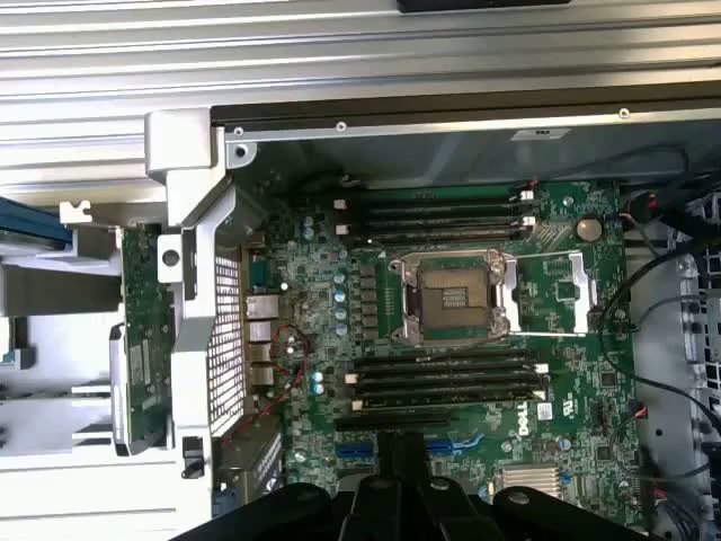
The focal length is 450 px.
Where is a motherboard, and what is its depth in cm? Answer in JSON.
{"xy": [429, 310], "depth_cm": 35.7}
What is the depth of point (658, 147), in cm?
27.8
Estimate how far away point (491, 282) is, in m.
0.359
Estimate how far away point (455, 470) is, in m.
0.353
